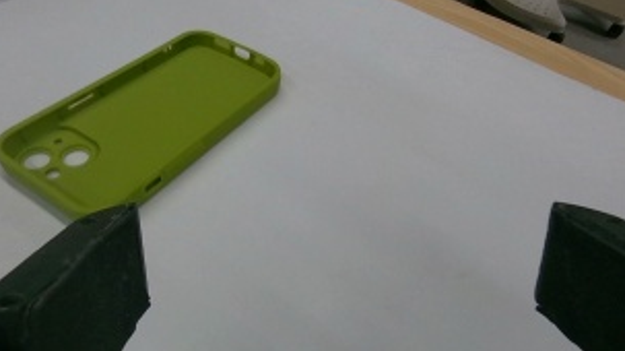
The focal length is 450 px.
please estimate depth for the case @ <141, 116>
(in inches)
It's about 9.8 inches away.
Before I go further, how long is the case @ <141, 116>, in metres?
0.154 metres or so.
